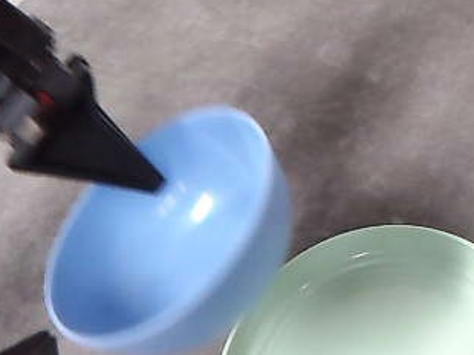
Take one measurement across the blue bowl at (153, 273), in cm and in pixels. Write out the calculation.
Actual size: about 13.4 cm
Edge pixels: (71, 339), (273, 154)
Size in pixels = sqrt((273 - 71)^2 + (339 - 154)^2) = 274 px
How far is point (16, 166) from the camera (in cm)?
35.9
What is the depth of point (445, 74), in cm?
54.3
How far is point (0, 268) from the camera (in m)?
0.581
